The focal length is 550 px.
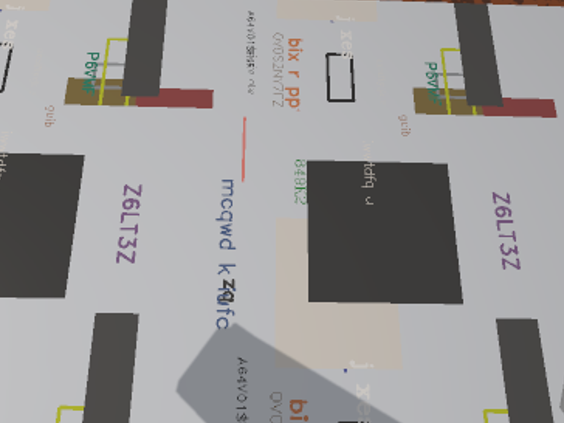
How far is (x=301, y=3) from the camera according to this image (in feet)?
0.554

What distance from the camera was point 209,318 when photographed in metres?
0.141

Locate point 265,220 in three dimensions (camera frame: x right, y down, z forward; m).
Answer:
(-0.004, 0.002, 0.149)

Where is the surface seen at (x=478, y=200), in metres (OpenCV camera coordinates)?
(0.054, -0.003, 0.155)

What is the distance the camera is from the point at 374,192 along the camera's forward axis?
0.153 metres

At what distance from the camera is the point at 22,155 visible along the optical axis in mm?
150

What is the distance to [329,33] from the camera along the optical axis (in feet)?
0.546

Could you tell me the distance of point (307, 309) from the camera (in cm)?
14.4

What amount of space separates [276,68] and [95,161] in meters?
0.059

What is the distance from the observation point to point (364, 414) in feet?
0.452

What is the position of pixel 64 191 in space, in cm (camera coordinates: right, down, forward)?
(-5.9, -0.5, 14.8)

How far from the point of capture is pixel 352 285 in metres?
0.146

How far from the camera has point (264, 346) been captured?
140 millimetres
